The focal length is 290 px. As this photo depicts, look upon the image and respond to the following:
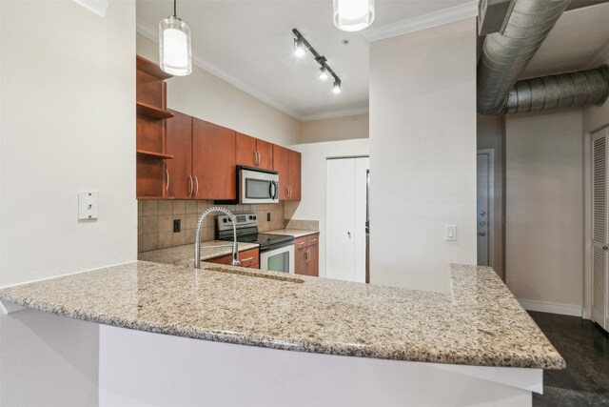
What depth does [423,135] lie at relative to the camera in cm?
223

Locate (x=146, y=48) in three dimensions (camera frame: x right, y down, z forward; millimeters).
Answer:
(-1342, -1314, 2420)

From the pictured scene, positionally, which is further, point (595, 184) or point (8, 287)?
point (595, 184)

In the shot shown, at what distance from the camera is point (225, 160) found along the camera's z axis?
285cm

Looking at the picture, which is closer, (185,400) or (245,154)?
(185,400)

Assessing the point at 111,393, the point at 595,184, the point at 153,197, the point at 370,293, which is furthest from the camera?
the point at 595,184

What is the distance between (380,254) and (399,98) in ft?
4.18

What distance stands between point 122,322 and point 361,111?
14.0 feet

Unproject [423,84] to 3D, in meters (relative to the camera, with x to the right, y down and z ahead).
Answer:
(0.94, -0.93, 2.24)

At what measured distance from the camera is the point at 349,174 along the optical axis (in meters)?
3.92

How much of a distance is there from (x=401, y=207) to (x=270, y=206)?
7.25 ft

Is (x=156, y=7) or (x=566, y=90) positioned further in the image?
(x=566, y=90)

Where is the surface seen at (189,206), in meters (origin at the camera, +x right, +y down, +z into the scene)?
(-1.14, 0.03, 2.85)

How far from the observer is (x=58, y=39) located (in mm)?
1172

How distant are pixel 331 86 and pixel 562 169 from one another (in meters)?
2.81

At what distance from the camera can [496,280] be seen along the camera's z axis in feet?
3.66

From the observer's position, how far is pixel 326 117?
4.67 m

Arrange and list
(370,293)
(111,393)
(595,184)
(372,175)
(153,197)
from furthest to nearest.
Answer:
1. (595,184)
2. (372,175)
3. (153,197)
4. (111,393)
5. (370,293)

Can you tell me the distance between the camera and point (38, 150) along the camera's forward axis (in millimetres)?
1106

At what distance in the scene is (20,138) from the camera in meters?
1.06

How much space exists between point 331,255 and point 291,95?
2.29m

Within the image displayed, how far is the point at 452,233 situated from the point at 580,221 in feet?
7.25

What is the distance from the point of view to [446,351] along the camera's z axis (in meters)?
0.58
